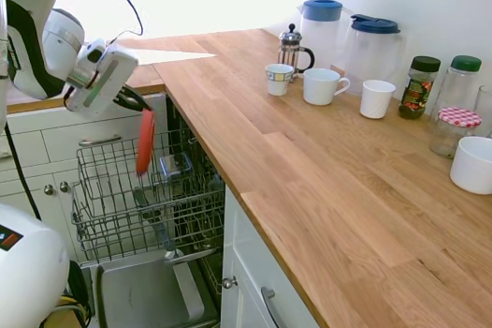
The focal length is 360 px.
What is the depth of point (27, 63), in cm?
60.8
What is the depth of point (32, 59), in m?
0.60
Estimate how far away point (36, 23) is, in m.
0.55
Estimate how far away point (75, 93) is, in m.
0.87
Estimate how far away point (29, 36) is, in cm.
55.1
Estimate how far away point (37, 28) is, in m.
0.56
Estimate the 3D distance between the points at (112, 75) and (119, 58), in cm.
4.5
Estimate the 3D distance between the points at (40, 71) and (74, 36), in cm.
11.8
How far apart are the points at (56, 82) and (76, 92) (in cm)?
18.2
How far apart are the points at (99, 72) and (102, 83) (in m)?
0.03
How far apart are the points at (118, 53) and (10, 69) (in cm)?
23.9
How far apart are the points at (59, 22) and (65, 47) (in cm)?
4.8
